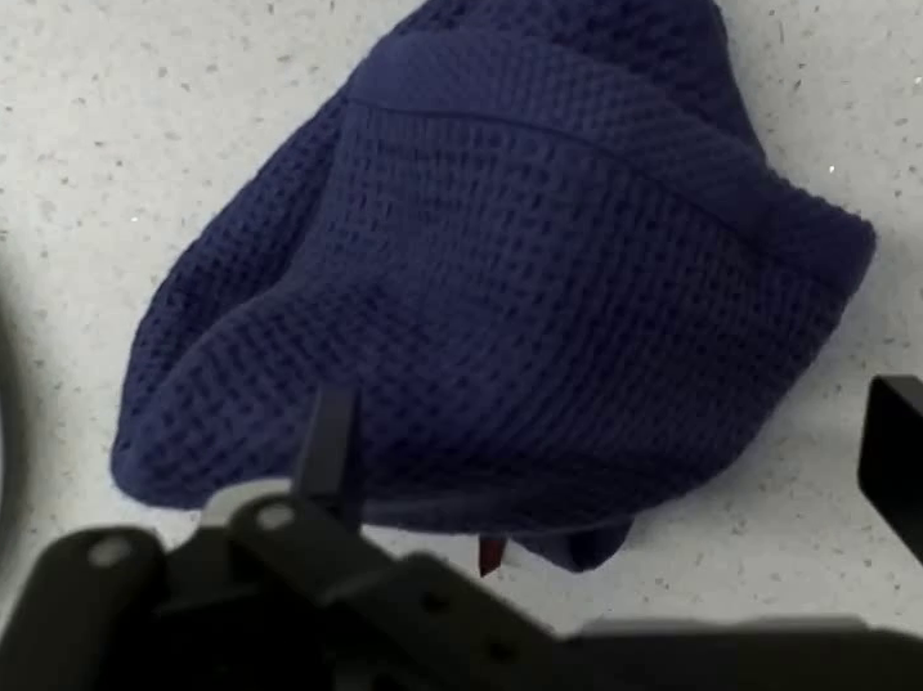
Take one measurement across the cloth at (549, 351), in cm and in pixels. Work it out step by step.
Physical size ≈ 12.5 cm
Edges: (314, 117), (687, 489)
Apparent size = √((687 - 314)² + (489 - 117)²) = 527 px
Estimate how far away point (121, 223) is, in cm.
25.3
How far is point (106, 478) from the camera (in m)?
0.281
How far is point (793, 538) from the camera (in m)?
0.296
